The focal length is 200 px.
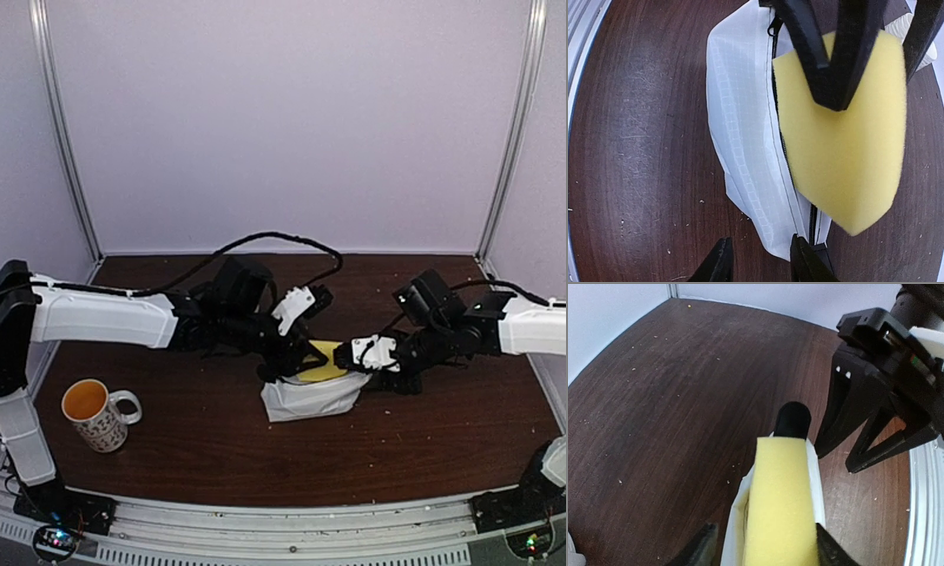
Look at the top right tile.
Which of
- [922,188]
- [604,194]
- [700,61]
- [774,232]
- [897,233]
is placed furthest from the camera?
[922,188]

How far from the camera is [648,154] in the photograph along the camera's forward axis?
172mm

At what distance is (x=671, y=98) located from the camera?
0.610ft

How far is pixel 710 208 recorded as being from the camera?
18.1 cm

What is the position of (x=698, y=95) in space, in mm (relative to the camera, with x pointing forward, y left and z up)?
(194, 62, 45)

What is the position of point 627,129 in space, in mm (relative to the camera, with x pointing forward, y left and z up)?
(169, 130, 11)

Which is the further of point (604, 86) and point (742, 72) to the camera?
point (604, 86)

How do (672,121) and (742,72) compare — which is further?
(672,121)

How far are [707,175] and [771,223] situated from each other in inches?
3.58

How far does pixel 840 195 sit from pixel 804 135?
35 millimetres

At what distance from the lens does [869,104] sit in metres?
0.065

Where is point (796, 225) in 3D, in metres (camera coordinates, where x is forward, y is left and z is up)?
(0.116, -0.023, -0.054)

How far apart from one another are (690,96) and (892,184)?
0.611 feet

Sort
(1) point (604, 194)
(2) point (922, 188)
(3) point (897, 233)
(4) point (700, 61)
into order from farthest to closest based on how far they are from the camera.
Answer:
1. (2) point (922, 188)
2. (3) point (897, 233)
3. (4) point (700, 61)
4. (1) point (604, 194)

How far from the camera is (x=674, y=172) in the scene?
17.7cm

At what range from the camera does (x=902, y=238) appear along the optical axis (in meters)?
0.247

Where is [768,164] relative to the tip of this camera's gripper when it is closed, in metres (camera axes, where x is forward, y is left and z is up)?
(0.028, -0.004, 0.039)

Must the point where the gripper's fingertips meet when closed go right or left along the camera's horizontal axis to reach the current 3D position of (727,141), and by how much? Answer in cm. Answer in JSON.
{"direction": "left", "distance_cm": 2.2}

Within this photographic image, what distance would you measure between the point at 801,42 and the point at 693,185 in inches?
6.25

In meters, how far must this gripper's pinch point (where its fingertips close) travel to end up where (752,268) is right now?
0.121

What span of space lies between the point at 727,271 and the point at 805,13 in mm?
119

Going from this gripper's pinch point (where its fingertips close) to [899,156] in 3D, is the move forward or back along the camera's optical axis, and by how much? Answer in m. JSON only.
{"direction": "back", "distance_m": 0.023}

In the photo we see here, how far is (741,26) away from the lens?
0.122 m

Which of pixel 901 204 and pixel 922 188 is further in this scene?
pixel 922 188

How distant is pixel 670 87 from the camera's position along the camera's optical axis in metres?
0.187

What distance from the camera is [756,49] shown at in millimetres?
123

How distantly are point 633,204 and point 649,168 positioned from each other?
41mm
